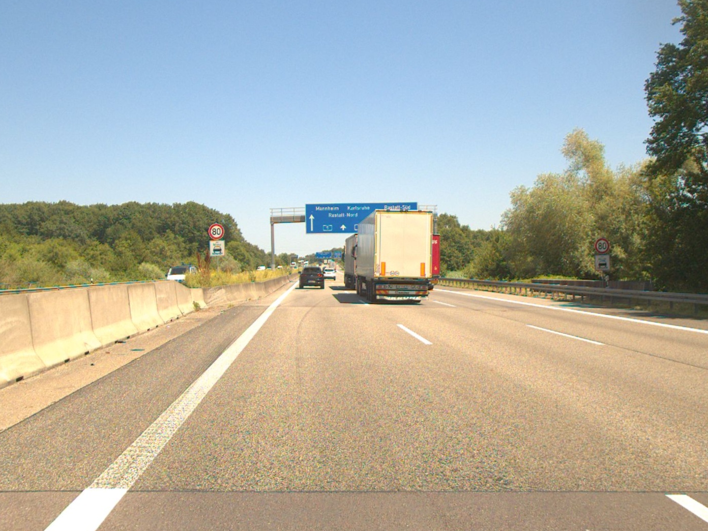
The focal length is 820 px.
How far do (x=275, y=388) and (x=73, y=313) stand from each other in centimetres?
572

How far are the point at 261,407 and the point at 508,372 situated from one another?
489cm

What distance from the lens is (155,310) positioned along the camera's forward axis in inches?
885

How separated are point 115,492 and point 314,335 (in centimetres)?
1348

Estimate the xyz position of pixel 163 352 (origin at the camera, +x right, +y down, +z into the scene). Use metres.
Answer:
(-3.55, 1.54, 15.20)

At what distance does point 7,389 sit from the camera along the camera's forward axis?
10.7m

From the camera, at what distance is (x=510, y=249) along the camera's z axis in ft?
228

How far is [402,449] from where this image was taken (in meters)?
7.05

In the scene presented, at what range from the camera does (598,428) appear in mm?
8196

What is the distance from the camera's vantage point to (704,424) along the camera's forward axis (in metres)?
8.48

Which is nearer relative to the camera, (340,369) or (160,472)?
(160,472)

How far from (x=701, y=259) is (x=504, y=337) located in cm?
2342

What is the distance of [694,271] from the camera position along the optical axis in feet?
132

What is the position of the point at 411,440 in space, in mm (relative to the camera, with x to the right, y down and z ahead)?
(527, 1524, 7532)

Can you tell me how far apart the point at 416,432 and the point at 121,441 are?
110 inches

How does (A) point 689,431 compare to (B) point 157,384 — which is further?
(B) point 157,384

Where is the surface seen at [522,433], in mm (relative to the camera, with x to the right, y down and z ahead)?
(1591, 1519, 7843)

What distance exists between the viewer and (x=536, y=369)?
13.1 metres

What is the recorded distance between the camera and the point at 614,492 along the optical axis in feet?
18.9

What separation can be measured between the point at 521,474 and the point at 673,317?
22165mm

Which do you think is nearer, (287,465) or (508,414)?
(287,465)

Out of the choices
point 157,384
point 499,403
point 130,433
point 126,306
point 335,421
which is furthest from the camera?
point 126,306

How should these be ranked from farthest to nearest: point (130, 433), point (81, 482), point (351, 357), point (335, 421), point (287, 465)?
point (351, 357)
point (335, 421)
point (130, 433)
point (287, 465)
point (81, 482)
